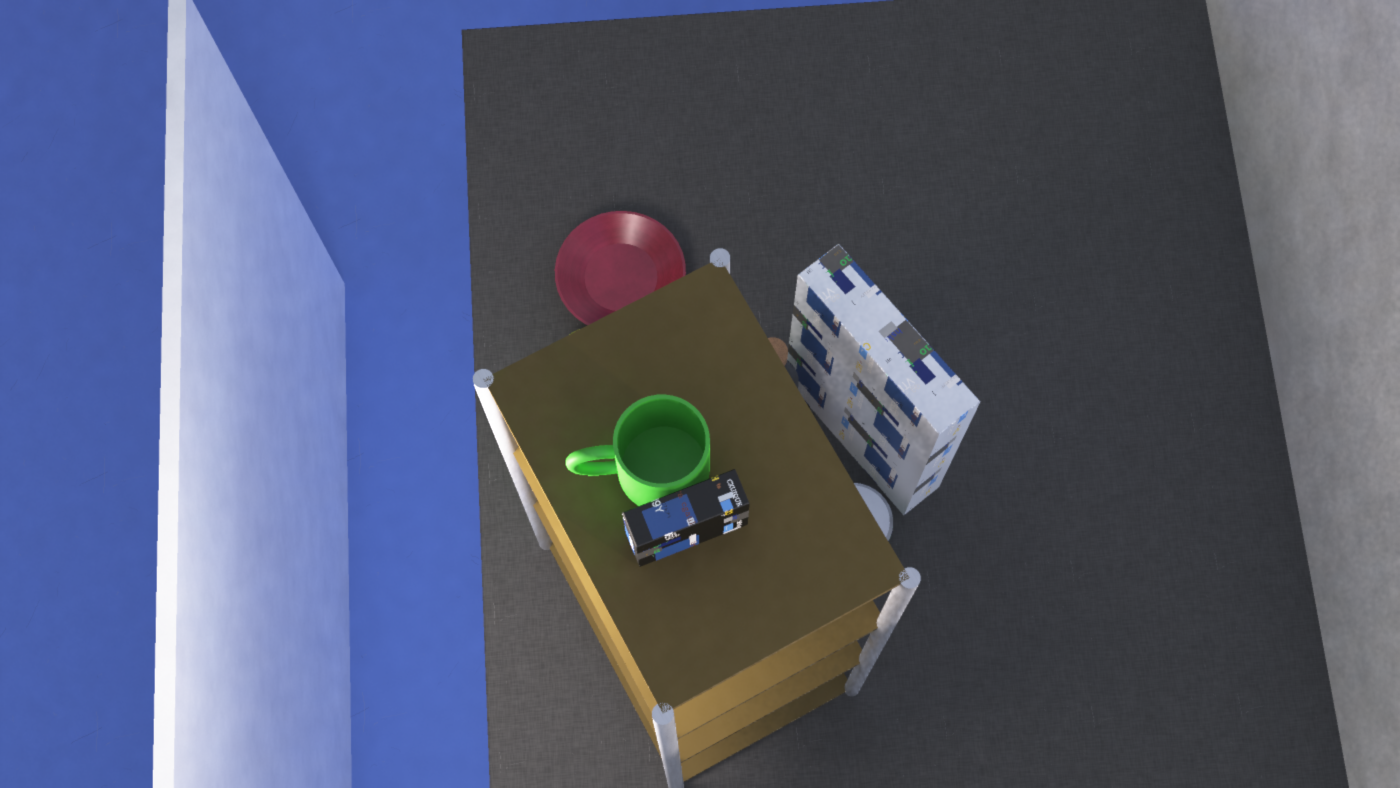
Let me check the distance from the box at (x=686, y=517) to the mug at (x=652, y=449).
Roughly 0.10 m in a straight line.

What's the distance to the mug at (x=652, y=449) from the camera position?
Roughly 1.35 m.

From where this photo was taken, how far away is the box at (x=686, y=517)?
Close to 1.27 m.

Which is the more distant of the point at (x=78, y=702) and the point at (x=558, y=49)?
The point at (x=78, y=702) sits farther back.

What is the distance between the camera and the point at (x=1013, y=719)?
It's 1.85 m away.

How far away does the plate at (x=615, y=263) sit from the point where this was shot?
The depth is 2.01 m.

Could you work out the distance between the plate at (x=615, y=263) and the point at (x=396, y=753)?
It comes to 0.99 m.

